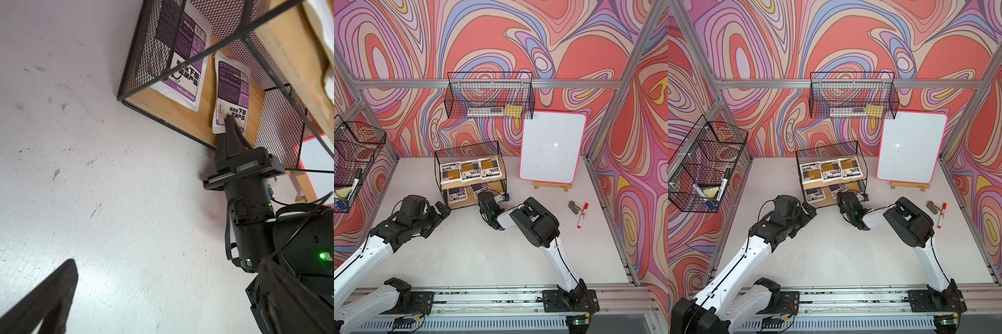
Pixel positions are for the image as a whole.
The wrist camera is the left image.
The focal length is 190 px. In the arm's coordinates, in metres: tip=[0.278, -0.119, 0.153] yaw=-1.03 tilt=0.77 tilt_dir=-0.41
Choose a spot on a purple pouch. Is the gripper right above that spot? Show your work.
Purple pouch: pixel (231, 84)
Where the gripper would land: (88, 208)
Gap right in the picture ≈ 0.221 m
Gap up in the picture ≈ 0.162 m
Picture right, in the arm's axes = (cos(yaw), sin(yaw)) = (cos(-1.03), sin(-1.03)) = (0.515, -0.857)
Picture up, in the arm's axes = (-sin(yaw), cos(yaw)) = (0.857, 0.515)
Move = gap right × picture right + gap up × picture up = 0.221 × (0.515, -0.857) + 0.162 × (0.857, 0.515) = (0.253, -0.106) m
Target = tip + move = (0.278, -0.119) + (0.253, -0.106) = (0.531, -0.225) m
Distance to move = √(0.253² + (-0.106)²) = 0.274 m
Lined up (within 0.02 m)? 0.274 ≥ 0.02, so no
